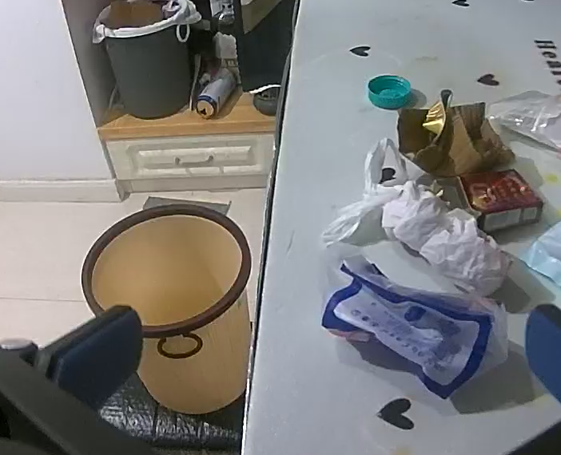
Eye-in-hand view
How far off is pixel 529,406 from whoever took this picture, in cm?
36.6cm.
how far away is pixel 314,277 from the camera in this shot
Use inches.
18.5in.
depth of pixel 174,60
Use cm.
142.8cm.
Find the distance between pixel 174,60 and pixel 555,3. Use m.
0.938m.
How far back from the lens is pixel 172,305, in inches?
38.9in.
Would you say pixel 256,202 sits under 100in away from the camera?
Yep.
